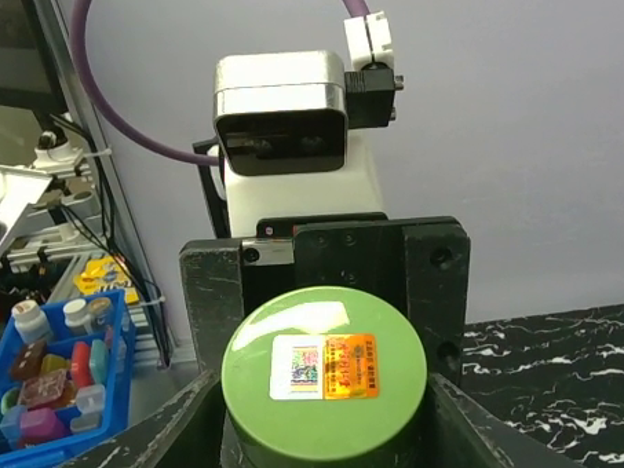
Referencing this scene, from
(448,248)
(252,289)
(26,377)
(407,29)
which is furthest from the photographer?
(26,377)

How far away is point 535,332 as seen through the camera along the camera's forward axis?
0.794 meters

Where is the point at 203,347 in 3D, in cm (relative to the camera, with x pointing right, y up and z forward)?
(-3.6, -3.8, 18.0)

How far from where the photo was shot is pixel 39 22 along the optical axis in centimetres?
52.6

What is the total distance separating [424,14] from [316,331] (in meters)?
0.674

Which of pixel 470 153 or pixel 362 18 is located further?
pixel 470 153

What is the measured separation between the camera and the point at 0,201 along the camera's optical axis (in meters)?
0.592

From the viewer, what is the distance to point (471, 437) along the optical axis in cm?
9.6

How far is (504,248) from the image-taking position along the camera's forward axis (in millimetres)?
930

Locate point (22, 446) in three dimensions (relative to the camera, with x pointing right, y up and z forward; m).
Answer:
(-0.371, -0.273, 0.687)

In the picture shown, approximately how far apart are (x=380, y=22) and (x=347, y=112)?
0.031 m

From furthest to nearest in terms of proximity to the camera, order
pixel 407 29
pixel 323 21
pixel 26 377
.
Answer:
pixel 26 377 → pixel 407 29 → pixel 323 21

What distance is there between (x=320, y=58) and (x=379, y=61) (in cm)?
2.5

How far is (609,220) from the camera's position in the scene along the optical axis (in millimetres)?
908

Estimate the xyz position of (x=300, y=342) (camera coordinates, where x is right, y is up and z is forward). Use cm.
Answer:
(-0.3, -2.6, 12.8)

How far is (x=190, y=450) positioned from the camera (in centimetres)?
10.9

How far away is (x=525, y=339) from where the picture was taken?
2.579 feet

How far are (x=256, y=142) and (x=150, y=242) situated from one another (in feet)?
2.177

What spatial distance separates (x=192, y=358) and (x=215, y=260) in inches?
28.60

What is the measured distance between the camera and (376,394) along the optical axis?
11.7 cm

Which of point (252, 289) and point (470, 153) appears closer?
point (252, 289)

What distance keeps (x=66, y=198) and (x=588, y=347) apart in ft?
2.494

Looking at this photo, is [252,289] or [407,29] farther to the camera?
[407,29]
